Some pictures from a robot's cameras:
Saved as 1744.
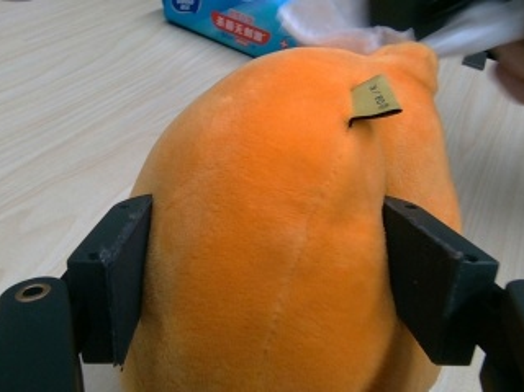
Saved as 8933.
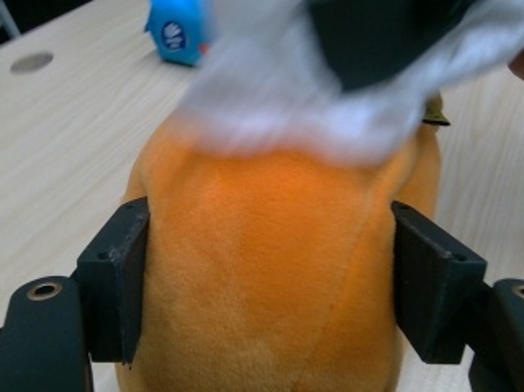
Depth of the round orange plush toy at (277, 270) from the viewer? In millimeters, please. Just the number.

73

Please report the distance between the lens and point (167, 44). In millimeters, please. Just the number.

340

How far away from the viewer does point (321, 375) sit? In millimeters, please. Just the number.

71

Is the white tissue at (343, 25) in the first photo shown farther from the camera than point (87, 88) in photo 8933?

No.

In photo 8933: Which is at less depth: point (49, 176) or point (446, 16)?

point (446, 16)

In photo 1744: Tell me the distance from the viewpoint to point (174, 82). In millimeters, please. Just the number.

281

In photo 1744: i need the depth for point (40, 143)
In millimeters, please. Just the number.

214

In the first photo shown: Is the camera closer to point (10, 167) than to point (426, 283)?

No.

